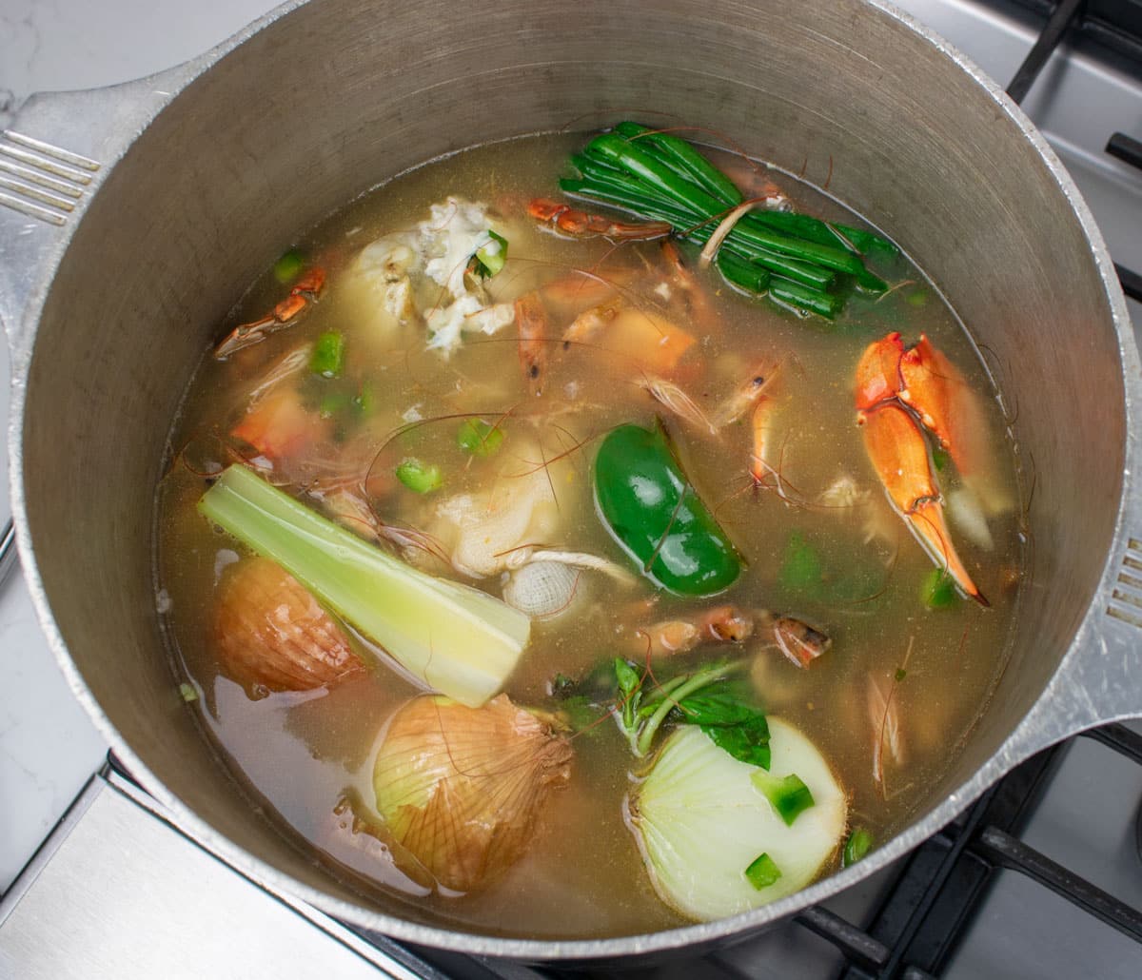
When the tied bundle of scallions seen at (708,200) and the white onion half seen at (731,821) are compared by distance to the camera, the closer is the white onion half.
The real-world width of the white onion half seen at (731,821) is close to 7 cm.
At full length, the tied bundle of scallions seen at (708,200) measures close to 14 cm.
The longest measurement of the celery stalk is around 13 cm.
